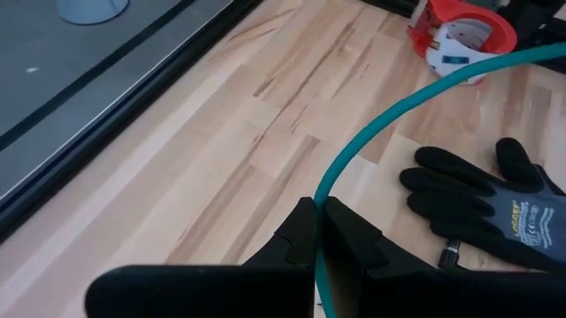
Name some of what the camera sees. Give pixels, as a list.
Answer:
- teal strand (371, 132)

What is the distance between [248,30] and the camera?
424mm

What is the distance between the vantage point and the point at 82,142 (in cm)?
30.7

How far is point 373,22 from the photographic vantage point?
44.2 centimetres

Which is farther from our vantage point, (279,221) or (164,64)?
(164,64)

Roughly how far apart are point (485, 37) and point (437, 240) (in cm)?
29.0

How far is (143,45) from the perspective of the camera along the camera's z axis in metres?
1.57

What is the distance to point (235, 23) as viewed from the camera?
0.43 meters

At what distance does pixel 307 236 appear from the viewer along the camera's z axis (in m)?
0.07

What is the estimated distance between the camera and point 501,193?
0.29 meters

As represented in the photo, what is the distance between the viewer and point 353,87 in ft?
1.23

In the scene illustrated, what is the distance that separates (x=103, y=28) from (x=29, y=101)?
57.9 centimetres

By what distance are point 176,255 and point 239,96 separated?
200 millimetres

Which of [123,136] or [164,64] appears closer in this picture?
[123,136]

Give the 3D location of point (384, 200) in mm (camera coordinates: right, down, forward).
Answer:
(103, 40, 299)

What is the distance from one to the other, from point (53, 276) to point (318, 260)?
28.2cm

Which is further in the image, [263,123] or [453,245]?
[263,123]

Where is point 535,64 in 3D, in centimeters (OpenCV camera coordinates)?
(35.8, -13.9, 40.7)
